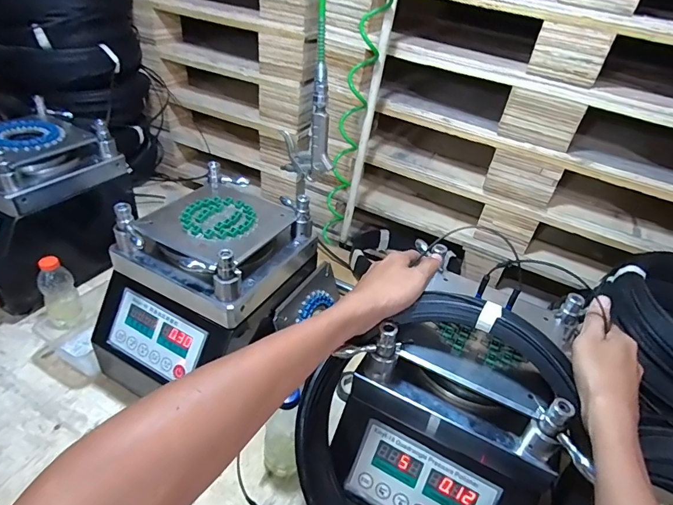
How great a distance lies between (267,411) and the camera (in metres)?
0.326

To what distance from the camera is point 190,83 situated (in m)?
1.328

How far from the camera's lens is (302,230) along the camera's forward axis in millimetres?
663

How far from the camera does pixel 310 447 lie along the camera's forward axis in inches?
18.56

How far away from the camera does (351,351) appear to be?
0.447 meters

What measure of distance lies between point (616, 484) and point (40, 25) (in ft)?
4.015

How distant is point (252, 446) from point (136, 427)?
416 millimetres

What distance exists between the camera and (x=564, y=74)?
745 millimetres

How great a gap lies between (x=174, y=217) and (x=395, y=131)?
790mm

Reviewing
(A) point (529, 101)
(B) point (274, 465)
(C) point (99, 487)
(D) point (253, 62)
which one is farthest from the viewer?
(D) point (253, 62)

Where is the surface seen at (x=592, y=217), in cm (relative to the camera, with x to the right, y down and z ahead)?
(54.3, -7.4, 87.3)

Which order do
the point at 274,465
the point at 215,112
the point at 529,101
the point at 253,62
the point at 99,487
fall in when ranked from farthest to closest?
1. the point at 215,112
2. the point at 253,62
3. the point at 529,101
4. the point at 274,465
5. the point at 99,487

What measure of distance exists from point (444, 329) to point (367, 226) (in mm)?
739

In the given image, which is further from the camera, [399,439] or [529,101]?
[529,101]

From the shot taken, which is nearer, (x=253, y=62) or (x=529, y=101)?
(x=529, y=101)

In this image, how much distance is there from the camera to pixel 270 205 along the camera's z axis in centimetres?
66.7

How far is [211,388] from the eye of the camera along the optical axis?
0.291 meters

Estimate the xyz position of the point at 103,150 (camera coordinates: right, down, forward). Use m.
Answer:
(-0.440, -0.193, 0.814)

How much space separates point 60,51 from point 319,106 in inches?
29.12

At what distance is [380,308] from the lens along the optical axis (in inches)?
16.09

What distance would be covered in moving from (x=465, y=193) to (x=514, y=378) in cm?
60.3

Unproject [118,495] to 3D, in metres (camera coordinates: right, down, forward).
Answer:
(-0.120, 0.135, 0.236)

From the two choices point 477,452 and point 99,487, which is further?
point 477,452
